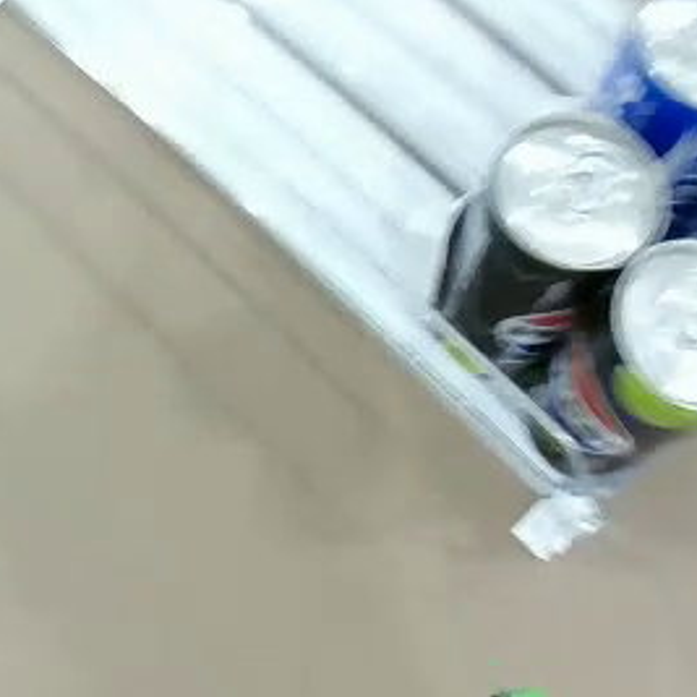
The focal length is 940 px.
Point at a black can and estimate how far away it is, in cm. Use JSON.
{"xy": [570, 204], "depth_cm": 25.3}
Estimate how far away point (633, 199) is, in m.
0.25
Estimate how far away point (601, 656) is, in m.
0.35
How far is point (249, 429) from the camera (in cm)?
37.3
